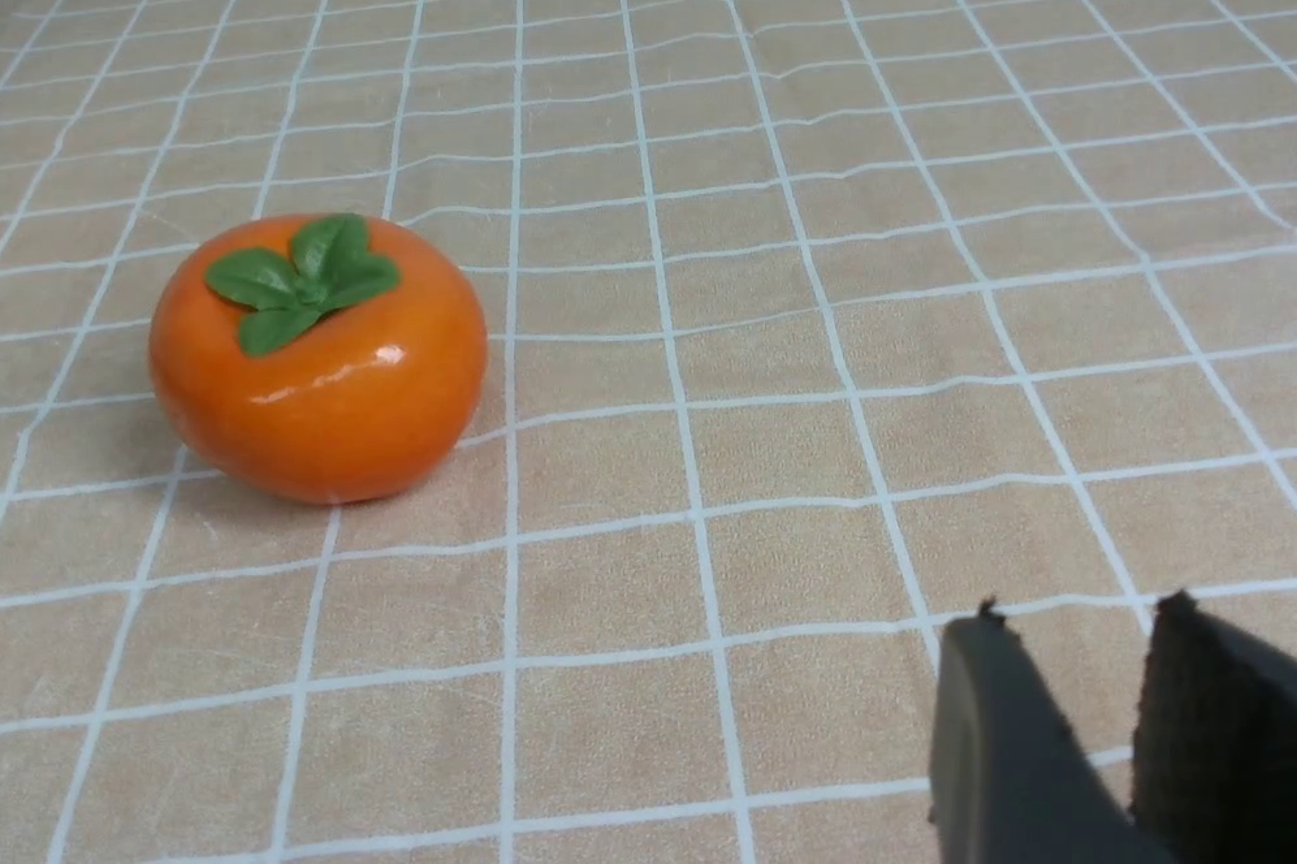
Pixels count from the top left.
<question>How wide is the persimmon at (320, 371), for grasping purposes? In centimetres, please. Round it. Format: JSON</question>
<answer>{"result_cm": 8}</answer>
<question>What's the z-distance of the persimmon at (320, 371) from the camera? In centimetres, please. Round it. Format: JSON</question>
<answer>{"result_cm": 28}</answer>
